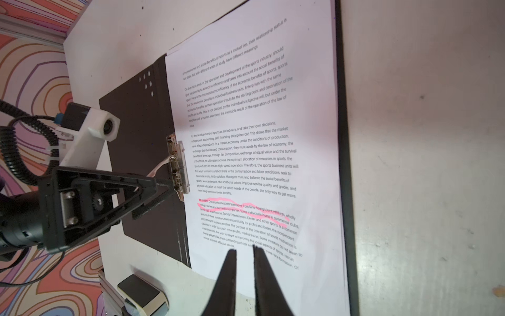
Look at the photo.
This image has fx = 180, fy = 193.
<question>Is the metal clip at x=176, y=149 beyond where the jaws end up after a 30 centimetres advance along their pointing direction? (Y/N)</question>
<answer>N</answer>
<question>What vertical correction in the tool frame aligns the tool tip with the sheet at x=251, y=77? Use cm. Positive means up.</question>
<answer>7.4</answer>
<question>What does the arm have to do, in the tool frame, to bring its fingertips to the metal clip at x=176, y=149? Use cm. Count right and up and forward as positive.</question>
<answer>-9.9, -2.4, 18.3</answer>
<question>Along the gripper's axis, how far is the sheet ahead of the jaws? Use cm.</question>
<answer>13.5</answer>
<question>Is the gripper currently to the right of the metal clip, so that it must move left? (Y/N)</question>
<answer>Y</answer>
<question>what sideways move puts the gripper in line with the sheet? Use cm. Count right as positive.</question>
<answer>1.0</answer>
